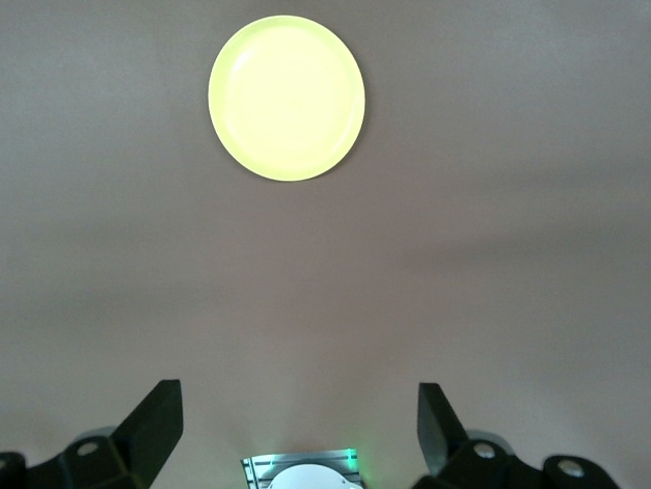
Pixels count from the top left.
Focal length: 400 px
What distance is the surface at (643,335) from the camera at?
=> 57.4 cm, roughly.
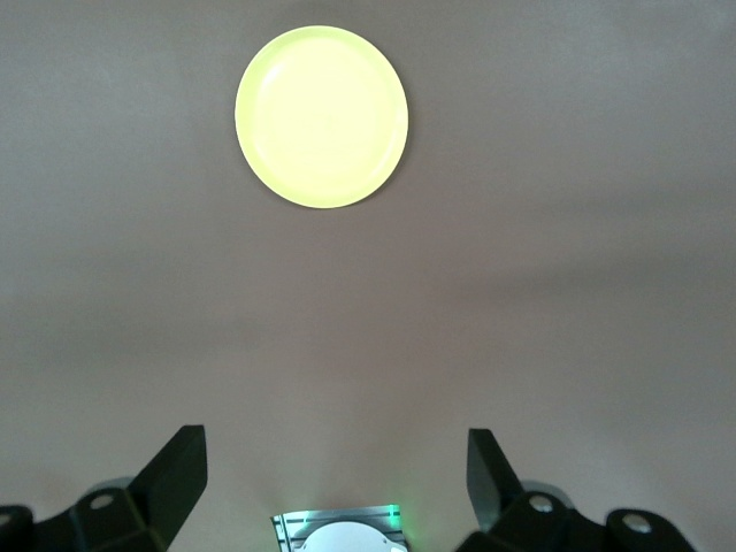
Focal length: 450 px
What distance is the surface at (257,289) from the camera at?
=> 55.0 cm, roughly.
